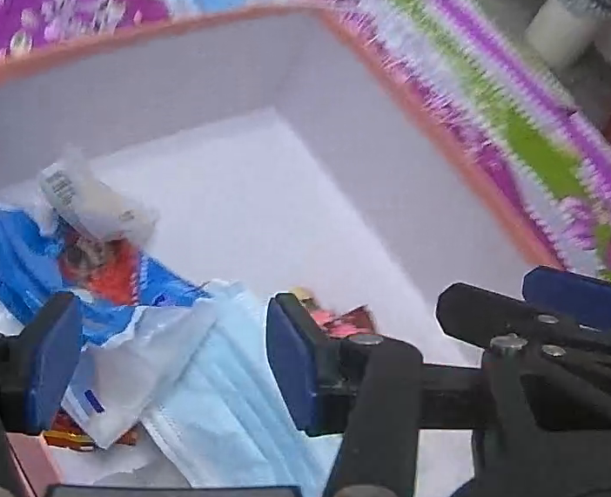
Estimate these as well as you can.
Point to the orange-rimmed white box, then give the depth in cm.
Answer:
(395, 85), 43.8 centimeters
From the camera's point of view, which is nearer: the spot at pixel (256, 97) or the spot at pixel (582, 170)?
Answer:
spot at pixel (256, 97)
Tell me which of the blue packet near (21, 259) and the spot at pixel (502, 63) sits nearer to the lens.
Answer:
blue packet near (21, 259)
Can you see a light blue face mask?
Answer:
Yes.
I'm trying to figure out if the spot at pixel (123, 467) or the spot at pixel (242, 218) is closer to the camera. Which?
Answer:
spot at pixel (123, 467)
